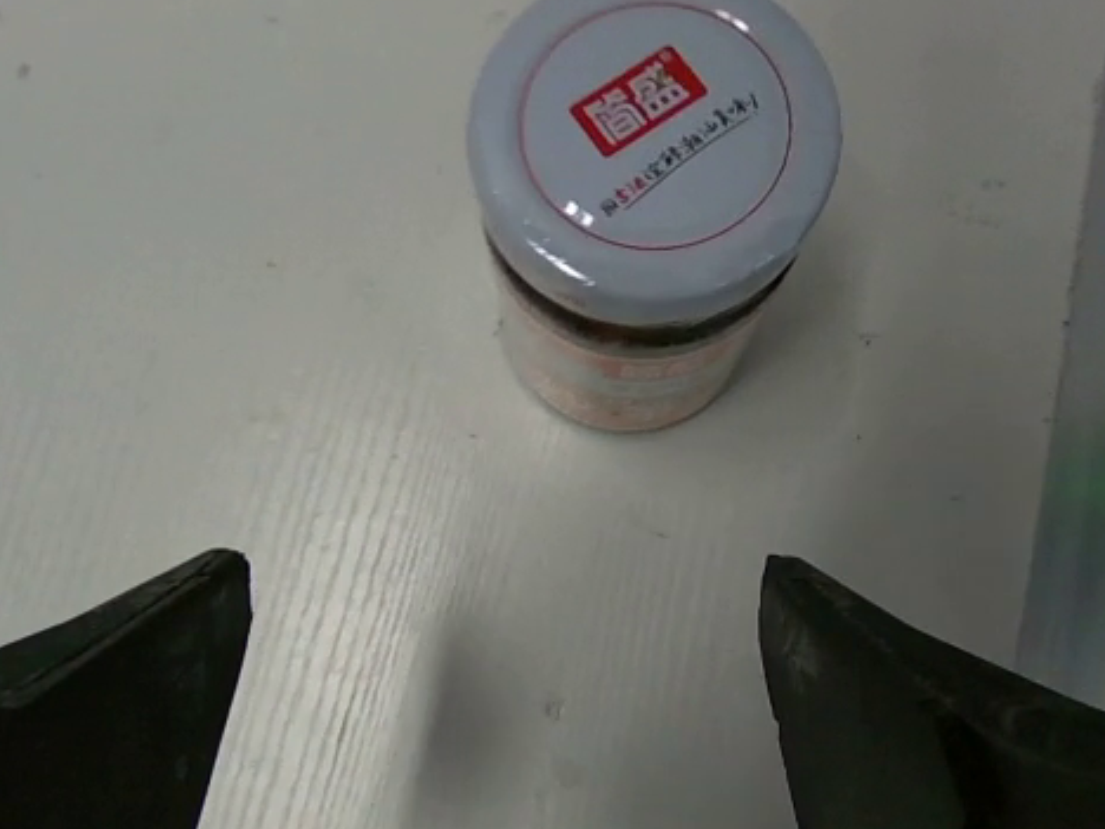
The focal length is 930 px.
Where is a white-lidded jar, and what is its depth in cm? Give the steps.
Position in the image: (652, 133)
Edges: (473, 100), (784, 269)
Apparent span = sqrt((784 - 473)^2 + (269 - 100)^2) = 354 px
Physical span: about 5.8 cm
Depth = focal length * physical span / apparent span = 930 * 5.8 / 354 = 15.2 cm
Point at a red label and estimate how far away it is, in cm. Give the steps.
Position in the image: (657, 86)
Edges: (587, 133), (690, 67)
Apparent span = sqrt((690 - 587)^2 + (133 - 67)^2) = 122 px
Physical span: about 2.0 cm
Depth = focal length * physical span / apparent span = 930 * 2.0 / 122 = 15.2 cm
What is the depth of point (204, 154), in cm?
25.9
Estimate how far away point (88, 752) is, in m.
0.100
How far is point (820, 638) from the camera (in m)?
0.115
